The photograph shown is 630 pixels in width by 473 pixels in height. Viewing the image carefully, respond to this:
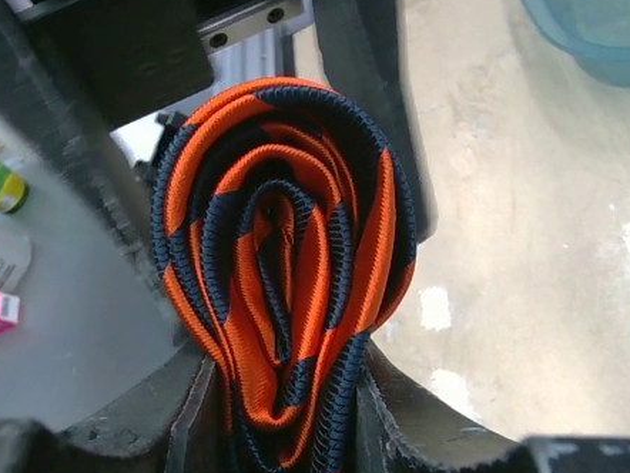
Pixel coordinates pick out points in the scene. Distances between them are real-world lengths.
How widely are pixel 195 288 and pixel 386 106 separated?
65 mm

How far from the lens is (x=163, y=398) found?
0.088 meters

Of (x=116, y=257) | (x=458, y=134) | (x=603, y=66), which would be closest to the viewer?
(x=603, y=66)

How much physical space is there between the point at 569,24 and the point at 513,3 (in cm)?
6.4

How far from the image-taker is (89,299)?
64.5cm

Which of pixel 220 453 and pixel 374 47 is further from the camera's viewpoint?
pixel 374 47

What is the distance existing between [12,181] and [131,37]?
0.745 metres

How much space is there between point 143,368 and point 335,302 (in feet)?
1.654

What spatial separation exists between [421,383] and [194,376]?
0.355m

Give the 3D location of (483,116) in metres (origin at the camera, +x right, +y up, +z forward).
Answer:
(0.149, 0.106, 0.507)

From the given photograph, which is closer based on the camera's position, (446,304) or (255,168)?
(255,168)

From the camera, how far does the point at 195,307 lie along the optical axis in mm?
106

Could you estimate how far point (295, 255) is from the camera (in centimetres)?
11.0

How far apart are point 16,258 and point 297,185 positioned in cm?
72.5

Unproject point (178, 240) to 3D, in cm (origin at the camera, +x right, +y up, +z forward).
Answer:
(-2.5, -0.1, 10.4)

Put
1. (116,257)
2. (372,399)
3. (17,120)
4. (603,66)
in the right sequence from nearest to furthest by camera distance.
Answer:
(372,399) → (17,120) → (603,66) → (116,257)

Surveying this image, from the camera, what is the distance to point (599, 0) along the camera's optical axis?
50.1cm

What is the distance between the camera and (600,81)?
0.459m

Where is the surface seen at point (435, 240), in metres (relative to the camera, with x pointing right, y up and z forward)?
(0.100, -0.003, 0.476)

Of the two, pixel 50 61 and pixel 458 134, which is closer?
pixel 50 61

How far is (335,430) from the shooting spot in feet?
0.333

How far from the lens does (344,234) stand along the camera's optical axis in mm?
106

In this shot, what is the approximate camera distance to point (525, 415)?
0.383m
